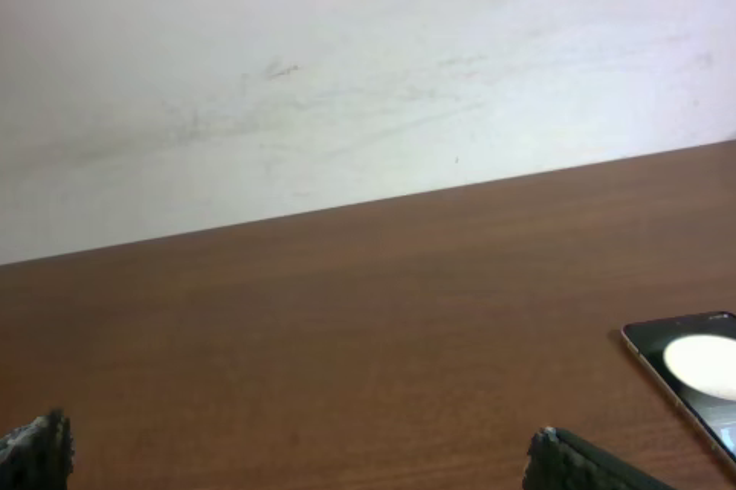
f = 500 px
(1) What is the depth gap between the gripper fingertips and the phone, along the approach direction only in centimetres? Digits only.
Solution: 16.4
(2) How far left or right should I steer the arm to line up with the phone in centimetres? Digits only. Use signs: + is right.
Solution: 24.7
